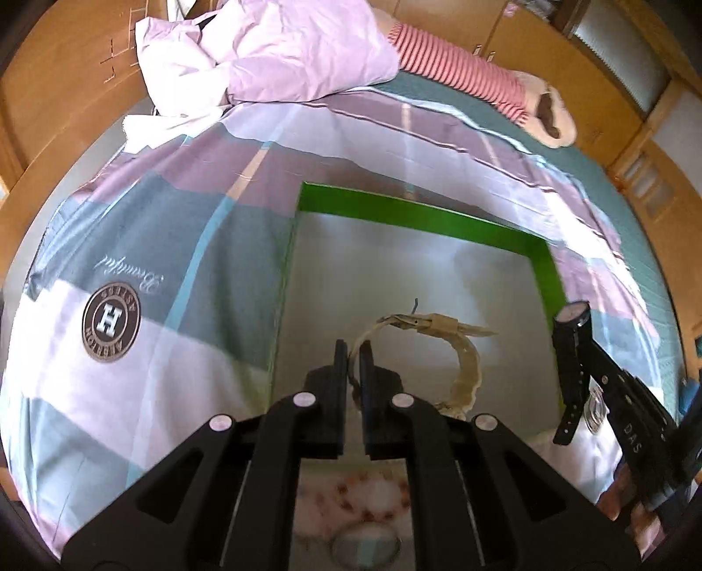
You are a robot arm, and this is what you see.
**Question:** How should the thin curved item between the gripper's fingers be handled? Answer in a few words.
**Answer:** Gently, without squeezing or bending it

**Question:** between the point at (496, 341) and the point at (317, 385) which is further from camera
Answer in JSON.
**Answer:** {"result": "point at (496, 341)"}

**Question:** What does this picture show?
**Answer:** A black gripper holds a pale, curved, ring-like item over an open green-sided box on a bed with a striped, multicoloured cover.

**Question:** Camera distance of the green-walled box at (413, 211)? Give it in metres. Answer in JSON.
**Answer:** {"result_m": 0.229}

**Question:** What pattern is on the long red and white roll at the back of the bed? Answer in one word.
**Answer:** Stripes

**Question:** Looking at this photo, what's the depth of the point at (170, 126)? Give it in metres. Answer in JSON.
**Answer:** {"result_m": 0.270}

